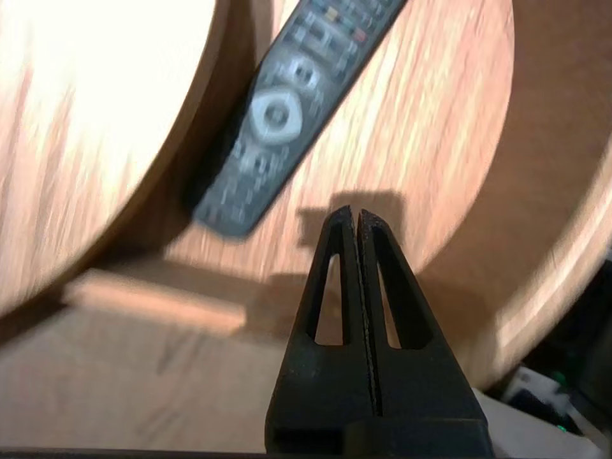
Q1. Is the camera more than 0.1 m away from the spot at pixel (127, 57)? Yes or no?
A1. yes

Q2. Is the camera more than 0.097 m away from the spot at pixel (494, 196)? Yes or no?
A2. yes

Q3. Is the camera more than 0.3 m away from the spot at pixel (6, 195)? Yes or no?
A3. no

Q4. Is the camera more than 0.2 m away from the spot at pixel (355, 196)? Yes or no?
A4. yes

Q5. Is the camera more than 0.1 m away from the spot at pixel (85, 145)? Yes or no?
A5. yes

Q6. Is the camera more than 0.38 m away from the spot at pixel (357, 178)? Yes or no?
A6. no

